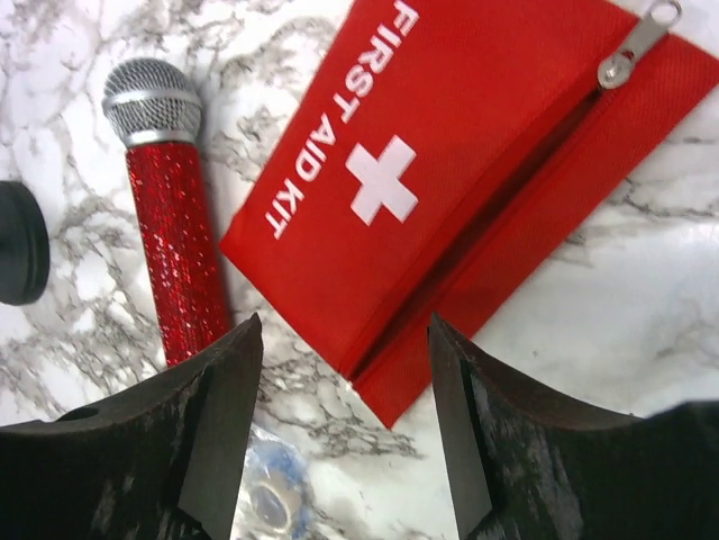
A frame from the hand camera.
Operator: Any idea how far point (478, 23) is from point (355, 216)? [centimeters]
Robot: 8.5 cm
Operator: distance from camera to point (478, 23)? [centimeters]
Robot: 15.7 cm
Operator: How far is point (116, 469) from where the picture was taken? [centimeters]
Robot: 6.1 cm
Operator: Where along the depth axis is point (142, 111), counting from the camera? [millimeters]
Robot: 229 mm
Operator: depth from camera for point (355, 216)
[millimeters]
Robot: 188 mm
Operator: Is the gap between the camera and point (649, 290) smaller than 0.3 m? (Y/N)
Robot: Y
